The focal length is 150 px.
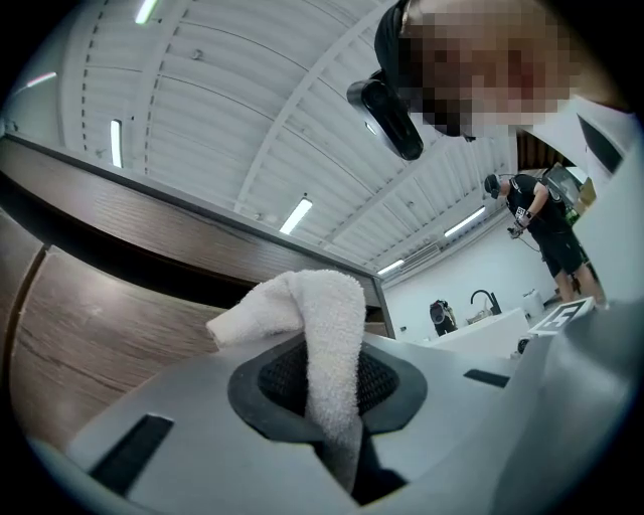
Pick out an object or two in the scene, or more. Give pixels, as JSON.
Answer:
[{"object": "cabinet door", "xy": [91, 332]}, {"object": "cloth", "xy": [328, 332]}]

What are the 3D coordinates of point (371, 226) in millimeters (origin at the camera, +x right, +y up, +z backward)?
(1080, 643, -3276)

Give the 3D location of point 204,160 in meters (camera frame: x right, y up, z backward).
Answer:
(-1.733, 1.395, -1.675)

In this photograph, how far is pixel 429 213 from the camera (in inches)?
122.41

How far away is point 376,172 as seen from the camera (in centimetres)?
223.3

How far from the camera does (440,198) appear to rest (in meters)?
2.75

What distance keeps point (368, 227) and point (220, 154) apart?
10.029ft

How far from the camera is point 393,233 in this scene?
11.717ft

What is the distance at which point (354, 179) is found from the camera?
2.32 meters

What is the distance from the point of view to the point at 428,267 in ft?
14.28

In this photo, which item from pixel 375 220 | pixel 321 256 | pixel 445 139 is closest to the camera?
pixel 321 256

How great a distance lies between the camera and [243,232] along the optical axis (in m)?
0.14

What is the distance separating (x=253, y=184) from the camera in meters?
2.16

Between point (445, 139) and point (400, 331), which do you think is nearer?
point (445, 139)

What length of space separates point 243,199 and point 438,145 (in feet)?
10.64

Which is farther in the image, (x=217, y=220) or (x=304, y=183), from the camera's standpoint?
(x=304, y=183)

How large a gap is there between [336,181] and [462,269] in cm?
433.6

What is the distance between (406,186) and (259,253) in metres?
3.11
